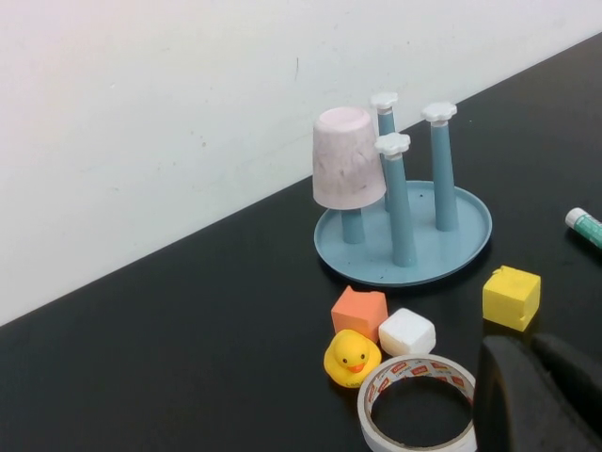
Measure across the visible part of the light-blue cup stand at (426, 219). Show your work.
Real size ≈ 11.9 cm
Endpoints: (386, 181), (470, 261)
Size in the image = sqrt((470 - 386)^2 + (261 - 181)^2) = 116 px
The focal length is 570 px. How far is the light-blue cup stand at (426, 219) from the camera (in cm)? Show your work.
Distance from the camera = focal length * real size / size in the image = 570 * 11.9 / 116 = 58.5 cm
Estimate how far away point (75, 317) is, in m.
0.606
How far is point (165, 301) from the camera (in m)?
0.604
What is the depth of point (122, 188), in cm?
63.8
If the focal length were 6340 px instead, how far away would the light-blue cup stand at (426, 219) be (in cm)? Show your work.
Distance from the camera = focal length * real size / size in the image = 6340 * 11.9 / 116 = 650.4 cm
